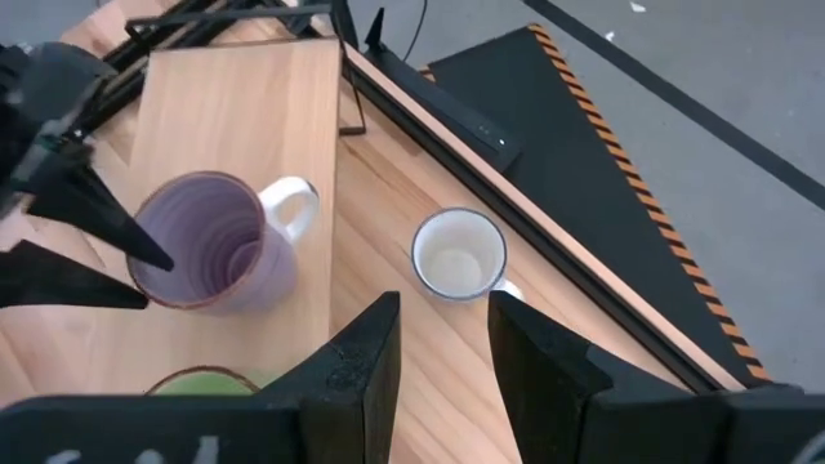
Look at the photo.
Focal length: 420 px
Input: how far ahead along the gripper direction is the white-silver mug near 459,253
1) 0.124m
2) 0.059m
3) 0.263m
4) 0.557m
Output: 3) 0.263m
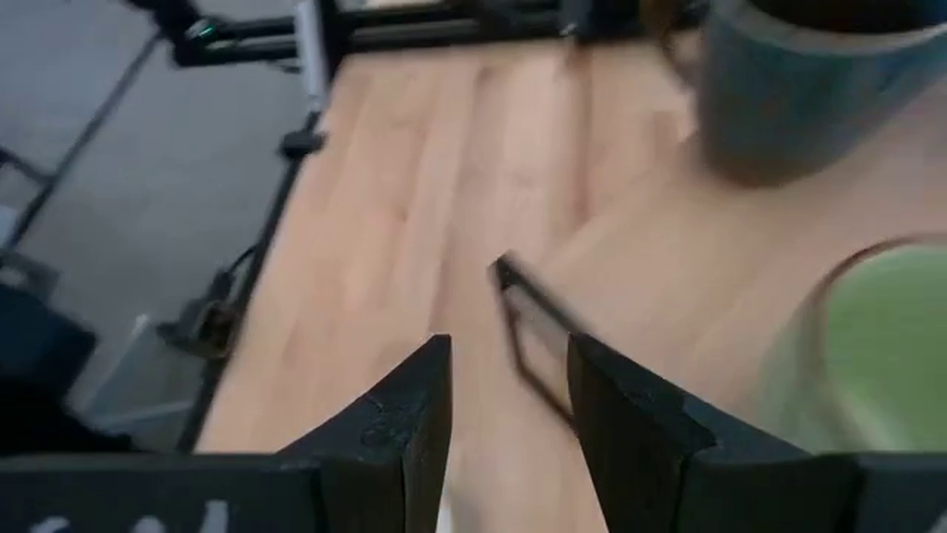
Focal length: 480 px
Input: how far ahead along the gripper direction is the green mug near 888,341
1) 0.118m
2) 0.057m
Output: 2) 0.057m
